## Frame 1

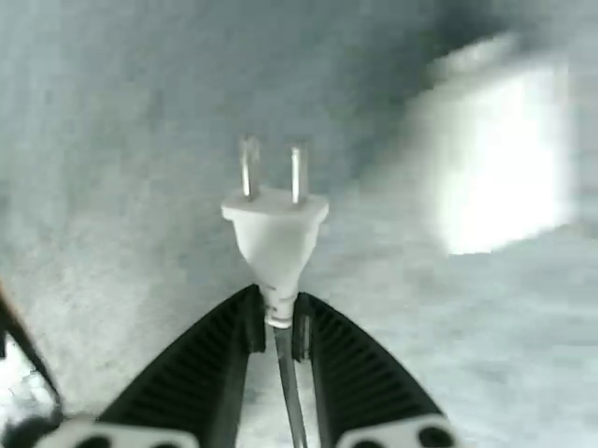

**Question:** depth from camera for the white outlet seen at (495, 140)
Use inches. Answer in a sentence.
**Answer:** Relative to the camera, the white outlet seen at (495, 140) sits at a depth of 5.0 in.

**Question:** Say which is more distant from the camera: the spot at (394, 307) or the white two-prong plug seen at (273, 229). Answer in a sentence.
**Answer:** Of the spot at (394, 307) and the white two-prong plug seen at (273, 229), the camera is farther from the spot at (394, 307).

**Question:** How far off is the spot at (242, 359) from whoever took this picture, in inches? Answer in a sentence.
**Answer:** The spot at (242, 359) appears at a camera distance of 4.3 in.

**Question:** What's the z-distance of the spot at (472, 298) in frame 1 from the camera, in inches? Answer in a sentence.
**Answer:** The z-distance from the camera to the spot at (472, 298) in frame 1 is 5.9 in.

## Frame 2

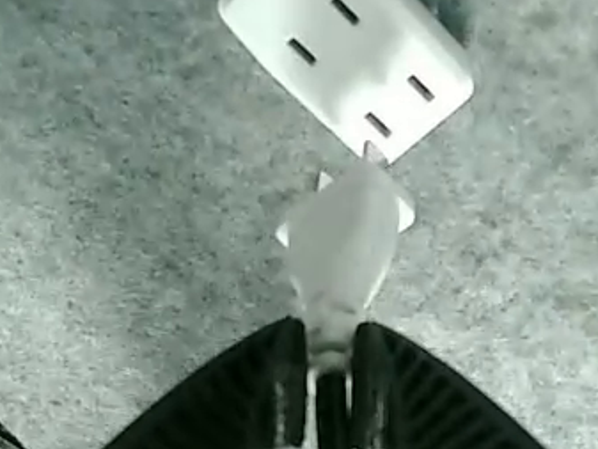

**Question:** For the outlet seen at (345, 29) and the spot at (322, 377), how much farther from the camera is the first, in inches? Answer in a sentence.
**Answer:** With the spot at (322, 377) set to zero depth, the outlet seen at (345, 29) sits at 1.2 in.

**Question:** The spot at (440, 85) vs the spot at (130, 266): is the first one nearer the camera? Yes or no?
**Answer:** yes

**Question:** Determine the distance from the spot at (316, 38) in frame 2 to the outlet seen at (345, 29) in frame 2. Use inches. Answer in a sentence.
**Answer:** The outlet seen at (345, 29) in frame 2 lies at a distance from the spot at (316, 38) in frame 2 of about 0.2 in.

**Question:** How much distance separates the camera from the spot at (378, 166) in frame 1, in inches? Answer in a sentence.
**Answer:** From where the picture was taken, the spot at (378, 166) in frame 1 is about 5.1 in away.

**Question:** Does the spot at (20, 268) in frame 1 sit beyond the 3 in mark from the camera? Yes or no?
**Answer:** yes

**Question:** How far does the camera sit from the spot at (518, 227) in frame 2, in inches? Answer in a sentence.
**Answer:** The distance from the camera to the spot at (518, 227) in frame 2 is 7.6 in.

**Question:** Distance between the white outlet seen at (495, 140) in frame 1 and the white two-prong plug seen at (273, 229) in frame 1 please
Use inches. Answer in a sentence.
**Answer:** The distance of the white outlet seen at (495, 140) in frame 1 from the white two-prong plug seen at (273, 229) in frame 1 is about 2.8 in.

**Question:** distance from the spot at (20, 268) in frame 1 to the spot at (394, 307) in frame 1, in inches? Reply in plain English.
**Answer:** Straight-line distance, the spot at (20, 268) in frame 1 to the spot at (394, 307) in frame 1: 5.1 in.

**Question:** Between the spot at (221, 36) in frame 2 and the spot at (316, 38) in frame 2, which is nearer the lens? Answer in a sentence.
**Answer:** Of the spot at (316, 38) in frame 2 and the spot at (221, 36) in frame 2, the lower depth value goes to the spot at (316, 38) in frame 2.

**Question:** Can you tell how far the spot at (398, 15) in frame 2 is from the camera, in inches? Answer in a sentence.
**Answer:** By my estimate, the spot at (398, 15) in frame 2 is 6.0 in from the camera.

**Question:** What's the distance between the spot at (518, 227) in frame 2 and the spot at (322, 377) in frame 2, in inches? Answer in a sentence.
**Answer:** The straight-line distance between the spot at (518, 227) in frame 2 and the spot at (322, 377) in frame 2 is 3.5 in.

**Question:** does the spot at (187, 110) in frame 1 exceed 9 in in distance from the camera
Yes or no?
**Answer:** no

